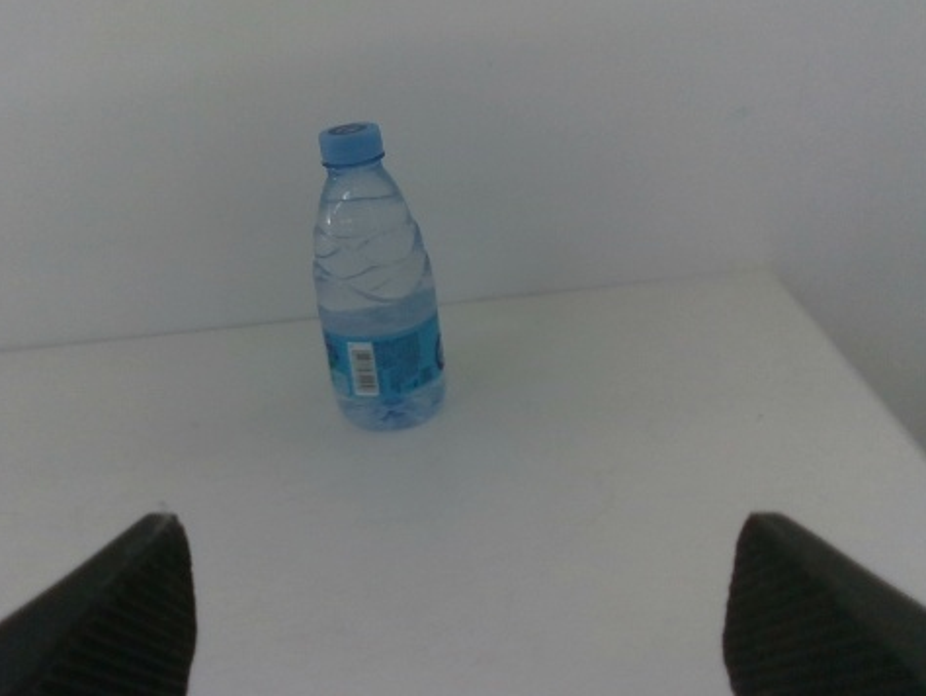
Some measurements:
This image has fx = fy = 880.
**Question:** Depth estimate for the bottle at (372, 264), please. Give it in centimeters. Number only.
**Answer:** 45.1

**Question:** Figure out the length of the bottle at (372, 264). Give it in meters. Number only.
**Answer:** 0.165

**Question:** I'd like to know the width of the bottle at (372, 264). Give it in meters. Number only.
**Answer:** 0.062

